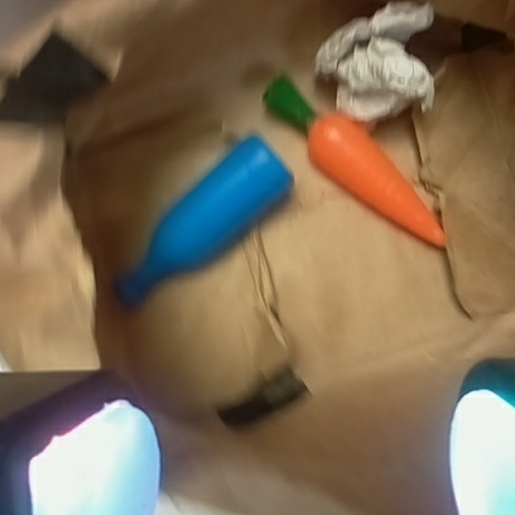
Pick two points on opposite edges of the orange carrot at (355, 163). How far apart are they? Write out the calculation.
Actual size: about 12.6 cm
Edges: (274, 82), (437, 246)
Size in pixels = sqrt((437 - 274)^2 + (246 - 82)^2) = 231 px
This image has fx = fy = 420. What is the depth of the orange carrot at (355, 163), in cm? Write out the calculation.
Depth = focal length * actual size / size in pixels = 420 * 12.6 / 231 = 22.9 cm
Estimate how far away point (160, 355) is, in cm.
23.0
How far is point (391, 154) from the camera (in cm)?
23.8
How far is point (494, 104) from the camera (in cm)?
23.4
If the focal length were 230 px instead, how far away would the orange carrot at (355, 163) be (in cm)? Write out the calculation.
Depth = focal length * actual size / size in pixels = 230 * 12.6 / 231 = 12.5 cm
